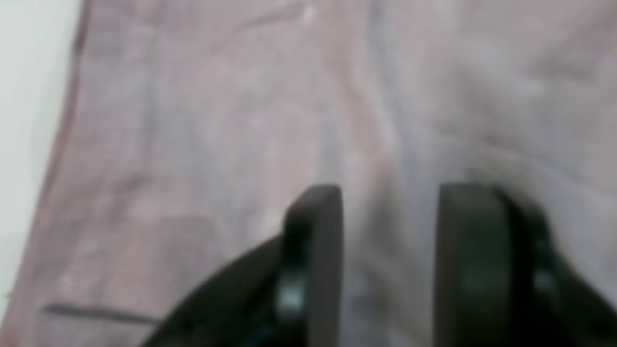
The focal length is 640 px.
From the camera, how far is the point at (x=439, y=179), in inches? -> That's 7.6 in.
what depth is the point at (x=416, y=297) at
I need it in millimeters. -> It's roughly 189 mm from the lens.
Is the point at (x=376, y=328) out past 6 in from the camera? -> yes
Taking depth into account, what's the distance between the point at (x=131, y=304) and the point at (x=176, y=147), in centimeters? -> It's about 4.1 cm.
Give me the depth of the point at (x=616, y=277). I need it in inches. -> Maybe 8.3 in.
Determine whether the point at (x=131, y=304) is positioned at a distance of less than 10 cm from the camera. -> no
